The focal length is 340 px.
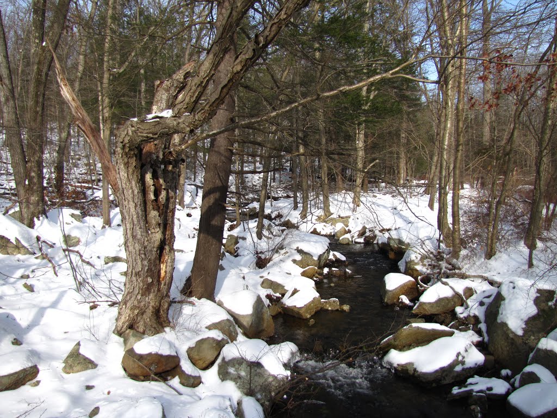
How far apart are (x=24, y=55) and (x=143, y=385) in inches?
898

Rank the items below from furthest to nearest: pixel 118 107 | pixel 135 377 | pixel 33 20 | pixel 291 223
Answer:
1. pixel 291 223
2. pixel 118 107
3. pixel 33 20
4. pixel 135 377

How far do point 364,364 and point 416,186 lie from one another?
4.03 m

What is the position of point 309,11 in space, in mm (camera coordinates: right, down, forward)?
(604, -3807, 6504)

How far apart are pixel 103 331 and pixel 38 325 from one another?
800 millimetres

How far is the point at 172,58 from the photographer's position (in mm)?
6859

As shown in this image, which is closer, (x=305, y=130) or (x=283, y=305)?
(x=305, y=130)

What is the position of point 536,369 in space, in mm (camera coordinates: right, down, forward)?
(3849, 2389, 5023)

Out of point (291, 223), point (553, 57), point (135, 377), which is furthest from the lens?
point (291, 223)

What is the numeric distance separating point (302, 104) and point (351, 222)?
1454cm

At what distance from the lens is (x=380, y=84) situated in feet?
22.0

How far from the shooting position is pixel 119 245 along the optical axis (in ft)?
26.5

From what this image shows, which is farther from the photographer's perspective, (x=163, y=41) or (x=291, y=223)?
(x=291, y=223)

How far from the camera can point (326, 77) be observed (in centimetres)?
326

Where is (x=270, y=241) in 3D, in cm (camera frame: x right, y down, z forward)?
(-28, 115, 1179)

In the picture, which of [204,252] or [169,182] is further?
[204,252]

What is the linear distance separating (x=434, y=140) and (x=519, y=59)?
5.97m

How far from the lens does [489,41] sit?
4930 mm

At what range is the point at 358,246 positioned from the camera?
15.2 meters

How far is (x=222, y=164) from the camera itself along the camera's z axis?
5.98 meters

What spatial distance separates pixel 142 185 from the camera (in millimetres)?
4133

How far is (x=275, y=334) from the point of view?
698 cm

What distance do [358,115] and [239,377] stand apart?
451 centimetres
